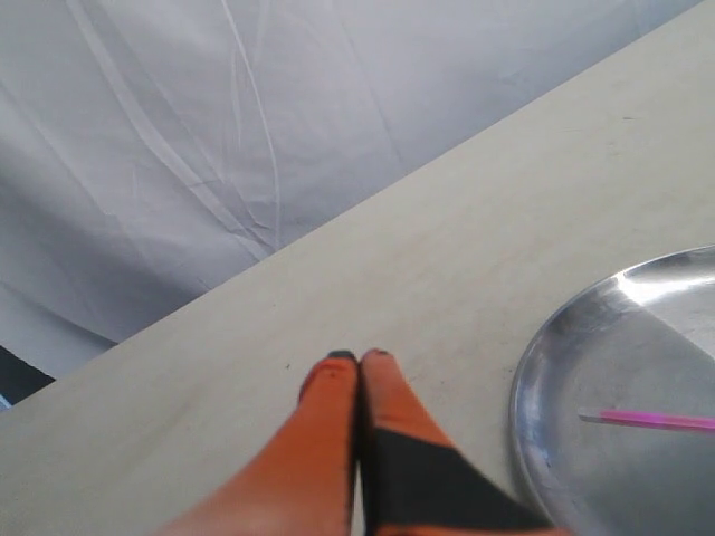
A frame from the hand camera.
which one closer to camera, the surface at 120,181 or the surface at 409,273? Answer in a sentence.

Of the surface at 409,273 and the surface at 120,181, the one nearer the lens is the surface at 409,273.

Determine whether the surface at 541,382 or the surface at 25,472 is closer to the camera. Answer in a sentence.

Between the surface at 541,382 and the surface at 25,472, the one closer to the camera is the surface at 541,382.

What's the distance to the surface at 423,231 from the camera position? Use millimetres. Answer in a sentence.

In this image, the depth of the surface at 423,231 is roughly 598 millimetres.

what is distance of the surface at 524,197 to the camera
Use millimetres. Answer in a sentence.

The camera's distance to the surface at 524,197 comes out to 575 millimetres.

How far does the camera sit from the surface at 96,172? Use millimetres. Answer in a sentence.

The surface at 96,172 lies at roughly 728 millimetres from the camera.

